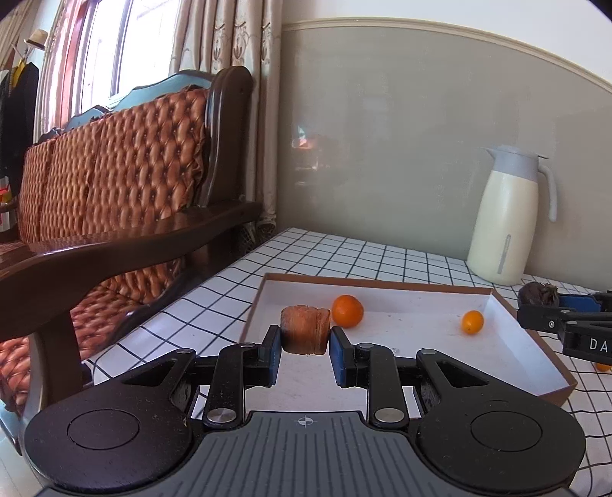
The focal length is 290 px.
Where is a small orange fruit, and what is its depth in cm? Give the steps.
Pixel: (347, 309)
Opposite edges: (331, 308), (363, 314)
Size in the image = √((363 − 331)² + (314 − 308)²) = 33 px
Real size ≈ 3.9 cm
Distance = focal length × real size ÷ size in the image = 290 × 3.9 ÷ 33 = 34.3 cm
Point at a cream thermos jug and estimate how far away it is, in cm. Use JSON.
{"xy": [504, 228], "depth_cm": 45.1}
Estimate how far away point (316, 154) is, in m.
0.69
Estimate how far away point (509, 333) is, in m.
0.31
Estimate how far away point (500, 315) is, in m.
0.33
